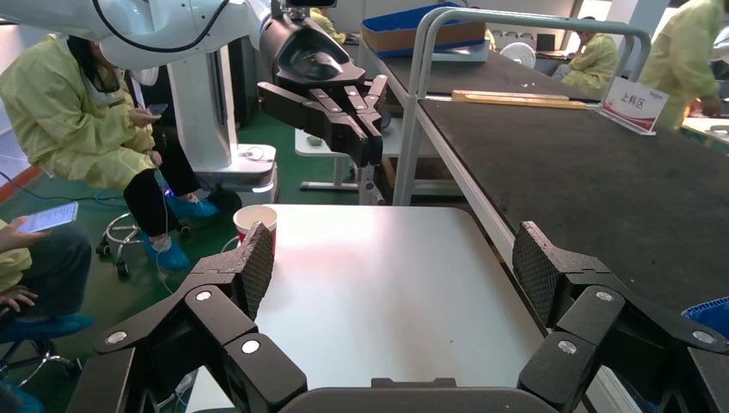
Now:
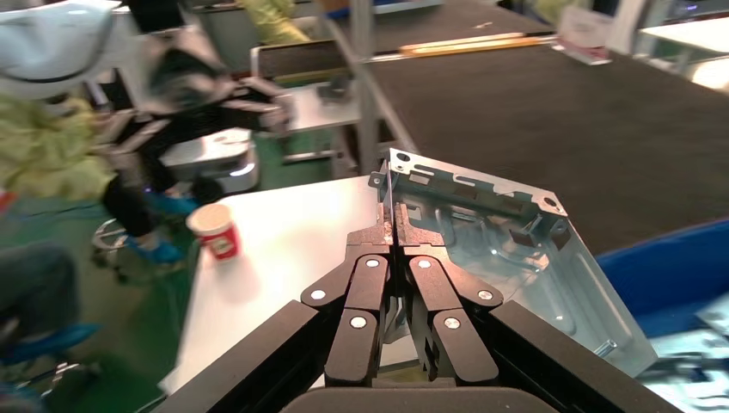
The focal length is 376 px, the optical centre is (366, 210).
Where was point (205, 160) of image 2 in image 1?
[229, 172]
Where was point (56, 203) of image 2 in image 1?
[74, 189]
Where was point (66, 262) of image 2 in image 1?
[84, 250]
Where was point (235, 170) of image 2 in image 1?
[256, 187]
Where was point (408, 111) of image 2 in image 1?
[464, 148]
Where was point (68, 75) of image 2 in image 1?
[173, 48]
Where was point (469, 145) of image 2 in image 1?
[528, 187]
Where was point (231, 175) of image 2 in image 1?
[252, 190]
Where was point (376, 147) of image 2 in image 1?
[411, 183]
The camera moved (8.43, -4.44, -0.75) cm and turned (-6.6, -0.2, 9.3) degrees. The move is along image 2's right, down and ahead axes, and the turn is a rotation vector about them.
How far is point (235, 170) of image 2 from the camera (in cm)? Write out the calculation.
In image 1: (256, 187)
Lens distortion: small
Without the rotation = (256, 187) rotated by (6.6, 0.2, -9.3) degrees = (250, 162)
Shift in x = 250 - 235 = 15 px
Pixels from centre = 250 - 366 = -116 px
Depth = (focal length × move right - pixels from centre × move ahead) / shift = (376 × 8.43 - (-116) × (-0.75)) / 15 = (3169.68 - 87) / 15 = 3082.68 / 15 = 205.5 cm
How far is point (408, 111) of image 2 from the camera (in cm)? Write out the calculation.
In image 1: (464, 148)
Lens distortion: small
Without the rotation = (464, 148) rotated by (6.6, 0.2, -9.3) degrees = (453, 87)
Shift in x = 453 - 408 = 45 px
Pixels from centre = 453 - 366 = 87 px
Depth = (focal length × move right - pixels from centre × move ahead) / shift = (376 × 8.43 - 87 × (-0.75)) / 45 = (3169.68 - (-65.25)) / 45 = 3234.93 / 45 = 71.9 cm
